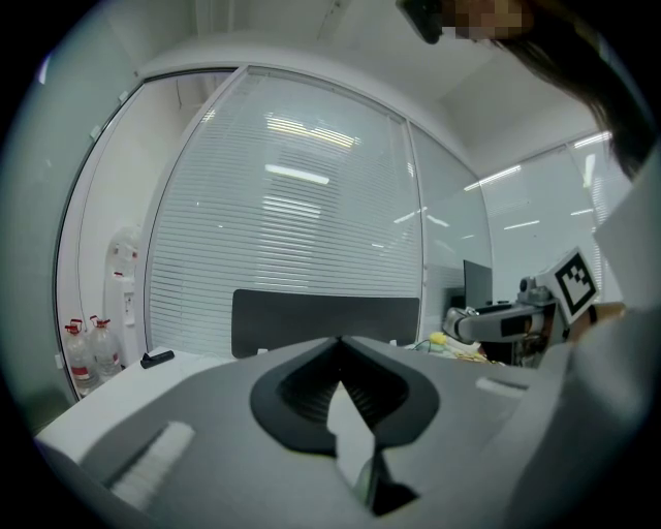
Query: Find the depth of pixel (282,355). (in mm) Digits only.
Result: 79
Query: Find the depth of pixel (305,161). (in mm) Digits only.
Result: 601
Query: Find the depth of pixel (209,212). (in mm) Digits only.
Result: 449
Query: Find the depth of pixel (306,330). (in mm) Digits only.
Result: 503
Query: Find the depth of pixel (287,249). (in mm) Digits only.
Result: 539
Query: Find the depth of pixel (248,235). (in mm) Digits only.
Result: 495
